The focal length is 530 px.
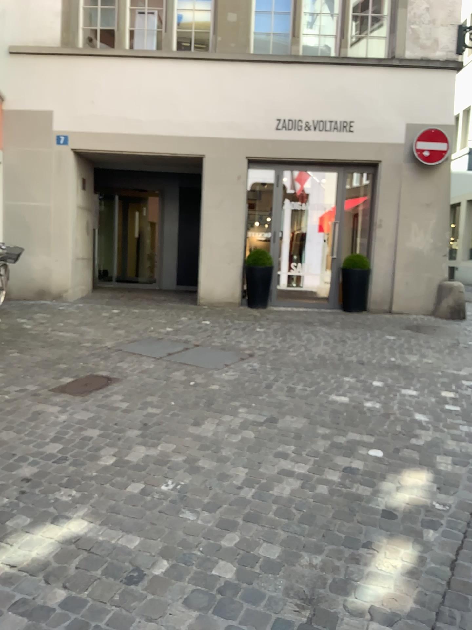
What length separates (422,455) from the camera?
3.20m

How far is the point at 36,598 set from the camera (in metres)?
1.94

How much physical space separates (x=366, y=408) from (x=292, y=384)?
0.78 meters

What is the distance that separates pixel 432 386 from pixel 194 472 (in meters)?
2.52

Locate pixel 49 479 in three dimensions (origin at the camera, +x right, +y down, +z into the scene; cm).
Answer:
(-99, 88, 278)

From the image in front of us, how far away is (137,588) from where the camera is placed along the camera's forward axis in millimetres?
1991

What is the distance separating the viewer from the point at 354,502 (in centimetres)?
264

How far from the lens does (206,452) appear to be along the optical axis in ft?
10.3

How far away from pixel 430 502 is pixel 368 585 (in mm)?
803

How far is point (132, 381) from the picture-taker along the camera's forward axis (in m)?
4.51

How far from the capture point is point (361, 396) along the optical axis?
4.26m

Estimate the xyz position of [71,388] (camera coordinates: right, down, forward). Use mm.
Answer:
(-1329, 607, 4230)

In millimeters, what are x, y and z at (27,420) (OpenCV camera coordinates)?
(-1416, 726, 3557)

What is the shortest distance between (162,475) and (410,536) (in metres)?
1.28

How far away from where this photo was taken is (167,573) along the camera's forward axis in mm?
2074

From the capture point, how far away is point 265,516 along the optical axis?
248cm

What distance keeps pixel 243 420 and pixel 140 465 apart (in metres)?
0.94
